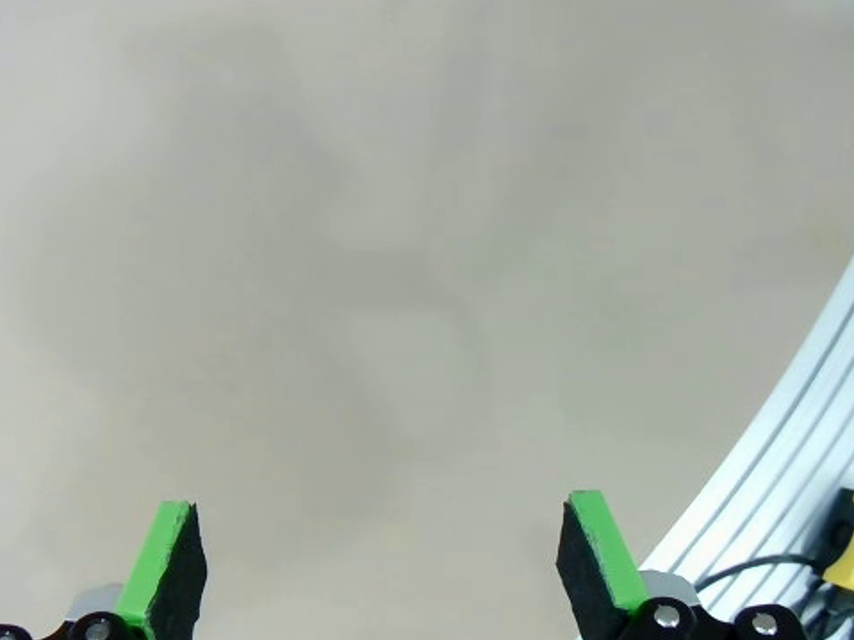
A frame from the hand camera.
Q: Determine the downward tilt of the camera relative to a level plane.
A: 85°
